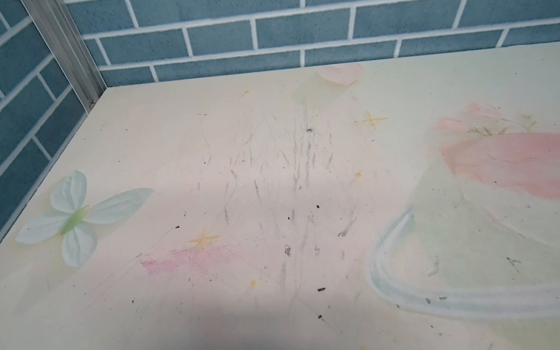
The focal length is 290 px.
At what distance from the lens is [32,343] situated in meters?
0.171

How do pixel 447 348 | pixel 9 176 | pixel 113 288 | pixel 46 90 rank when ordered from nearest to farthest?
1. pixel 447 348
2. pixel 113 288
3. pixel 9 176
4. pixel 46 90

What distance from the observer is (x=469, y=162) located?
0.260 metres

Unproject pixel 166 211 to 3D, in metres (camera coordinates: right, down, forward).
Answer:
(-0.099, 0.030, 0.244)

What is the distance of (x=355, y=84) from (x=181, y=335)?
303mm

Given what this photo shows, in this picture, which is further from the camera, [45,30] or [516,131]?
[45,30]

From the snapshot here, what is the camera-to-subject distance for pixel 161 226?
23.3 centimetres

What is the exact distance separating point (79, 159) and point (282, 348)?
284 mm

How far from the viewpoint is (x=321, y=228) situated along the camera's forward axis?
221 mm

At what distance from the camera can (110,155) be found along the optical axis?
0.999ft

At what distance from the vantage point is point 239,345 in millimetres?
165

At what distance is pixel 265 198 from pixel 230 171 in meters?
0.048

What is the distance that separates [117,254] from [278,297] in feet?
0.436

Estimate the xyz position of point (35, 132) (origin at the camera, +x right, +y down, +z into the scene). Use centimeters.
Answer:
(-30.8, -5.0, 34.8)

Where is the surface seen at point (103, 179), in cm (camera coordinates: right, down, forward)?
(-17.8, 0.5, 27.9)

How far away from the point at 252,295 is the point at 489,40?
0.428 meters

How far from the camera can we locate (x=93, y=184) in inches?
10.80

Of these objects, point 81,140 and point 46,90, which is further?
point 46,90

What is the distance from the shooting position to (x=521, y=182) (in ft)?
0.793

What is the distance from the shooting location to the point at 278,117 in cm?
32.7

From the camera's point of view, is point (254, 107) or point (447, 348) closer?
point (447, 348)

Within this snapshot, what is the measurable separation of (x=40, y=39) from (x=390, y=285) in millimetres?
486

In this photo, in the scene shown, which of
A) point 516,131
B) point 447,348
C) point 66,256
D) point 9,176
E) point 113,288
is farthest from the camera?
point 9,176
